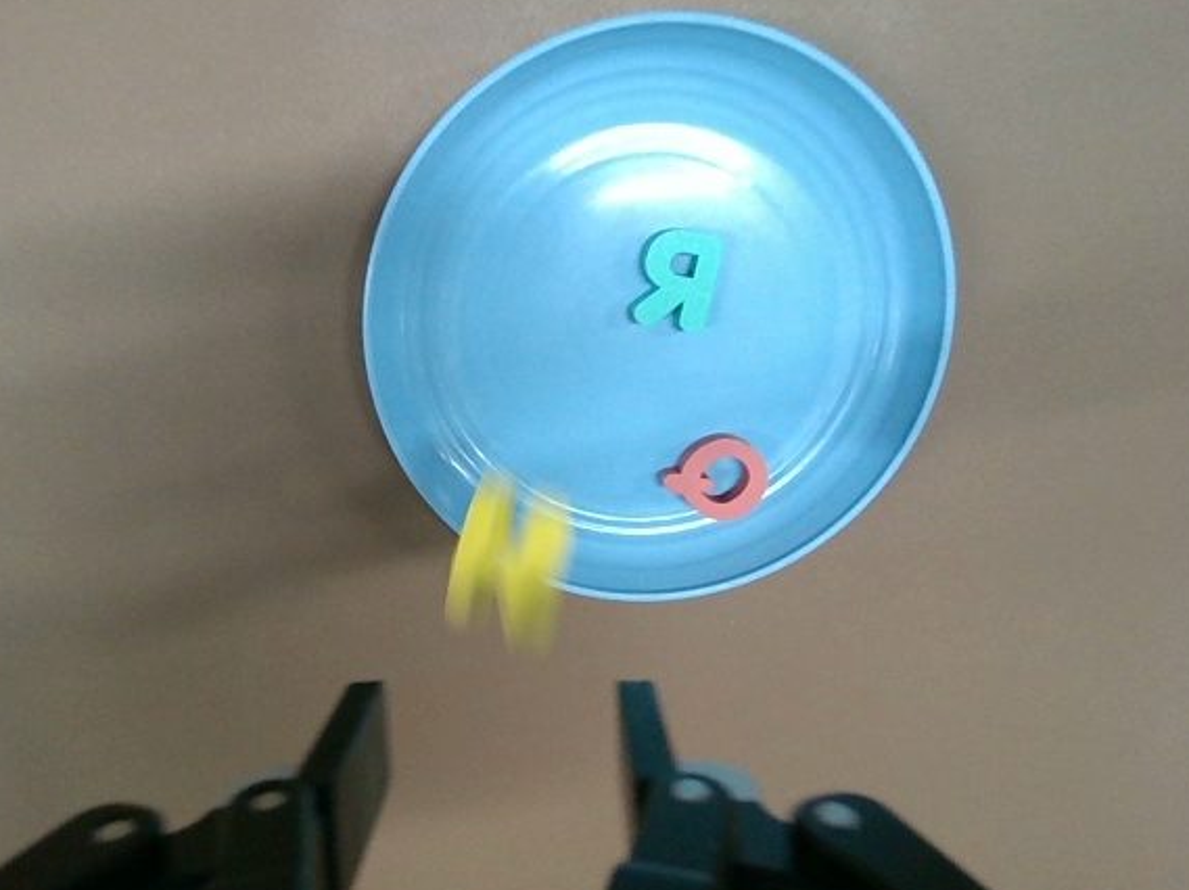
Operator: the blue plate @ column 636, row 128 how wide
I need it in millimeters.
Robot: 194 millimeters
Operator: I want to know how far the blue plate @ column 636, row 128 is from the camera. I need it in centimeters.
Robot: 26.4 centimeters
